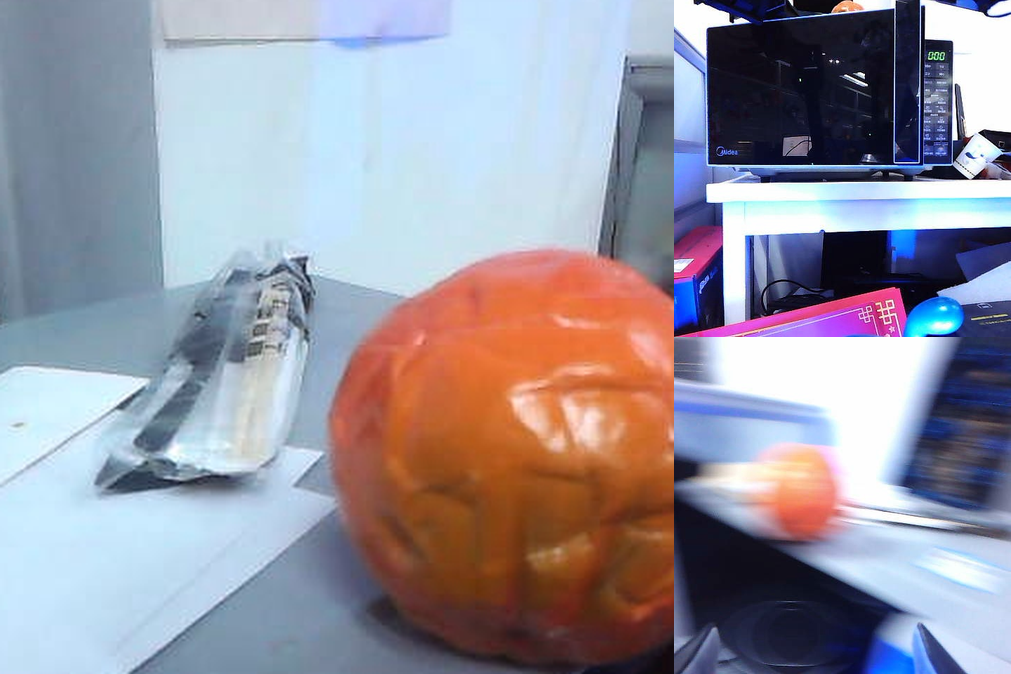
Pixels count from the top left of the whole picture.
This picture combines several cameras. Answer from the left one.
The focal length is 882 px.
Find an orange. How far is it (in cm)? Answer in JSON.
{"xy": [540, 454], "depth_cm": 13.6}
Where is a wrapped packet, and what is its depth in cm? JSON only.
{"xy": [216, 371], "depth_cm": 29.7}
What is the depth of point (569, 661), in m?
0.16
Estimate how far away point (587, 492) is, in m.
0.14
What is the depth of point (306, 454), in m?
0.25
